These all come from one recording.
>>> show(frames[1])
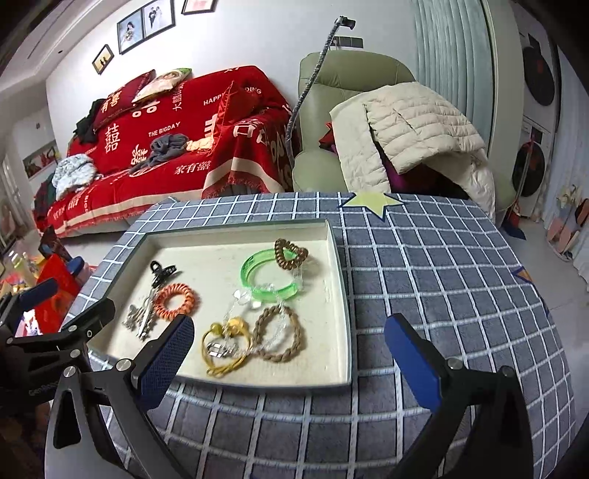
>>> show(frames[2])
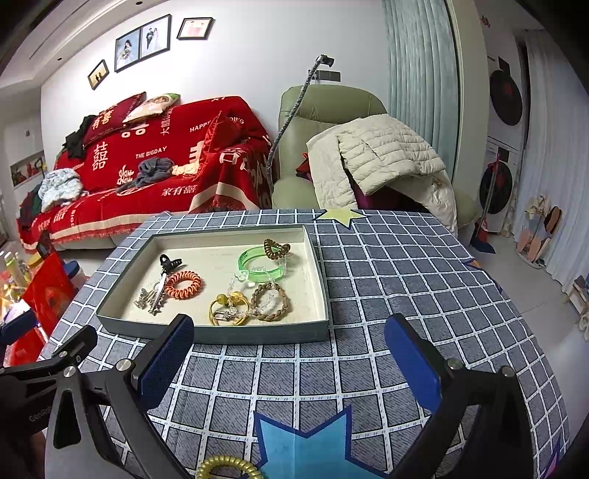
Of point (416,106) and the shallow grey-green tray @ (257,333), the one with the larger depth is point (416,106).
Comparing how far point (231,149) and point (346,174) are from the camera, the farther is point (231,149).
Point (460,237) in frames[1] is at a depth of 290 millimetres.
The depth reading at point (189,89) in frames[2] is 1410 millimetres.
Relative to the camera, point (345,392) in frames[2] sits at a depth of 178 millimetres.
